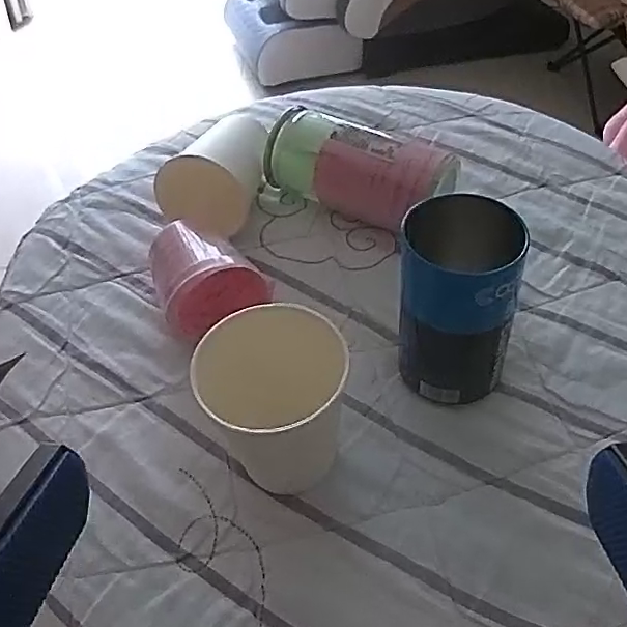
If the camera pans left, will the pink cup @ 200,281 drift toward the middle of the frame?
yes
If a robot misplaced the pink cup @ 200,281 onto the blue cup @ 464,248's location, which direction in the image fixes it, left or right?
left
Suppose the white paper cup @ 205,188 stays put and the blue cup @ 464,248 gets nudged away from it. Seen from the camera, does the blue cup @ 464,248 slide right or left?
right
